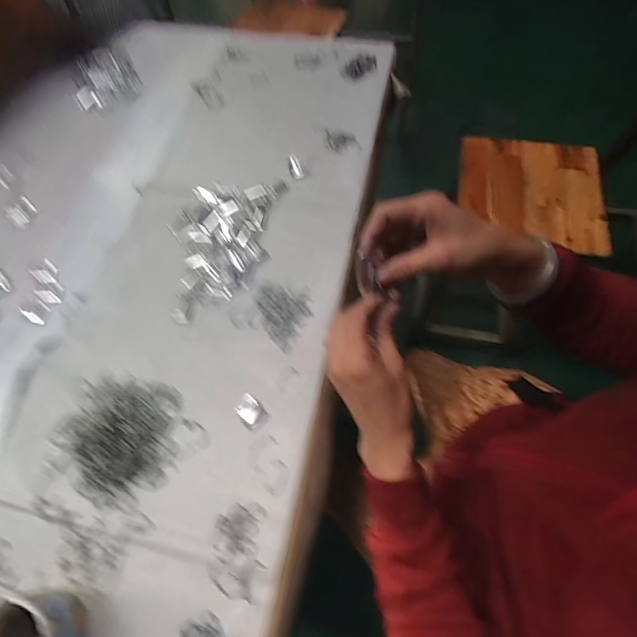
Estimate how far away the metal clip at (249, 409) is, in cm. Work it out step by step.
Edges: (241, 398), (261, 424)
True size ≈ 4.3 cm
Size in the image = √((261 - 241)² + (424 - 398)²) = 33 px
Focal length ≈ 370 px
Distance = focal length × true size / size in the image = 370 × 4.3 / 33 = 48.2 cm
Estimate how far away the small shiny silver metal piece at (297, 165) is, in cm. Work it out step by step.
Edges: (289, 155), (300, 179)
True size ≈ 4.6 cm
Size in the image = √((300 - 289)² + (179 - 155)²) = 26 px
Distance = focal length × true size / size in the image = 370 × 4.6 / 26 = 65.5 cm
